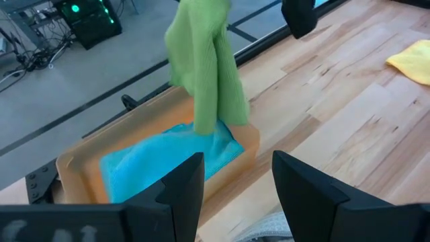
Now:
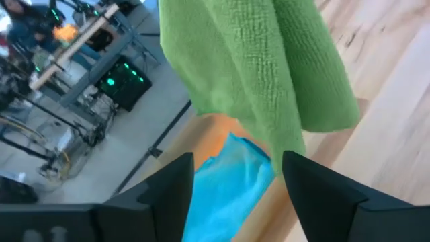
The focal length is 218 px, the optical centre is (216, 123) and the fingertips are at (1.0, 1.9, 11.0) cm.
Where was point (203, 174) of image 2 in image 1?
[172, 135]
